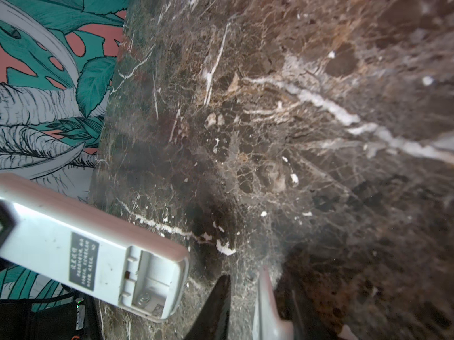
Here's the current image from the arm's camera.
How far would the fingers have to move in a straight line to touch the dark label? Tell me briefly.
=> 10 centimeters in a straight line.
